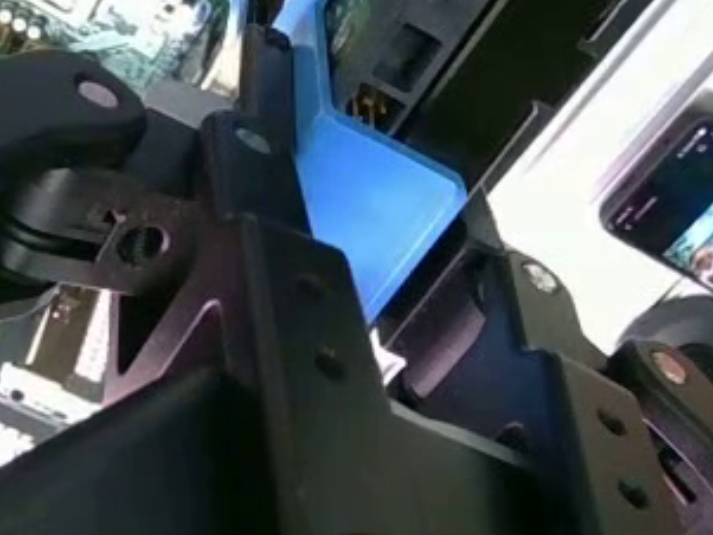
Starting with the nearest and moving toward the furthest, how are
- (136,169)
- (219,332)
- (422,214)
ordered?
(219,332)
(136,169)
(422,214)

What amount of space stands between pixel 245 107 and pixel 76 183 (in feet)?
0.104

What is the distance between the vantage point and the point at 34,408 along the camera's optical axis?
39.8 cm

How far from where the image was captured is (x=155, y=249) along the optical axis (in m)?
0.111

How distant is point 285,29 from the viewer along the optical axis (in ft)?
0.531

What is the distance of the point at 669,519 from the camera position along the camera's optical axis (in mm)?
91

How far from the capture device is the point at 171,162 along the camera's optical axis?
115mm

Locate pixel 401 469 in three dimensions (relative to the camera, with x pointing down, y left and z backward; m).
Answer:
(0.016, -0.003, -0.077)

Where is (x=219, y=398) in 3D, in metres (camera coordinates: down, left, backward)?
(0.011, 0.012, -0.083)

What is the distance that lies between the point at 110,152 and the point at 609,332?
1.575ft

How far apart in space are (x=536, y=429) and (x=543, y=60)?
5.5cm

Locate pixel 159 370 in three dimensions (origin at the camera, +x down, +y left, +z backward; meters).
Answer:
(0.011, 0.021, -0.100)

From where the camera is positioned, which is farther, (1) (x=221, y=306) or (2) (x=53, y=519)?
(1) (x=221, y=306)

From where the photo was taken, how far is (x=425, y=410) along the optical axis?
0.129 meters

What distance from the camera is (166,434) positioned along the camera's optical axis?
0.077 m

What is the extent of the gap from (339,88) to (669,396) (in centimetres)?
6.0

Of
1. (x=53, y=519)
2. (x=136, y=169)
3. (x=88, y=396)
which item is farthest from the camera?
(x=88, y=396)

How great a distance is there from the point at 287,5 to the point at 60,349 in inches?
11.11

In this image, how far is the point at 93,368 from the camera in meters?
0.416

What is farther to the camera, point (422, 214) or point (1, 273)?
point (422, 214)

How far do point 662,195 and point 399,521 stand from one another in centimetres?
44.0

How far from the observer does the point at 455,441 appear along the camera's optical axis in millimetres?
94

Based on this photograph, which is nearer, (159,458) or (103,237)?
(159,458)
